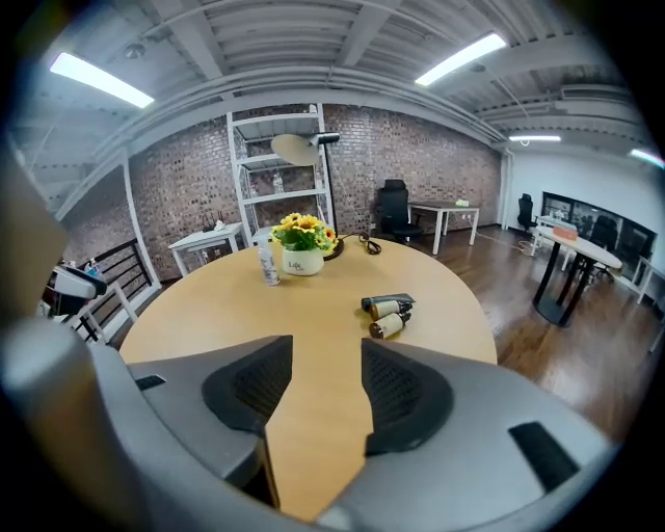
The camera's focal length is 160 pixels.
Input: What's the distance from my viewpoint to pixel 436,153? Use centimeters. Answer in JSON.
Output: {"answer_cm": 236.7}
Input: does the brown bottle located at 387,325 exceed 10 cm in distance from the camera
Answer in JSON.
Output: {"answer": true}
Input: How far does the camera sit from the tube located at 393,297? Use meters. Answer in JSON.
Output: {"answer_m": 0.298}
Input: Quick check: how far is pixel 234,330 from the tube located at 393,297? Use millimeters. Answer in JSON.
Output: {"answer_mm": 332}
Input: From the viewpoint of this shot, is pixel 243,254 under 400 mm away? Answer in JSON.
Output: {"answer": false}
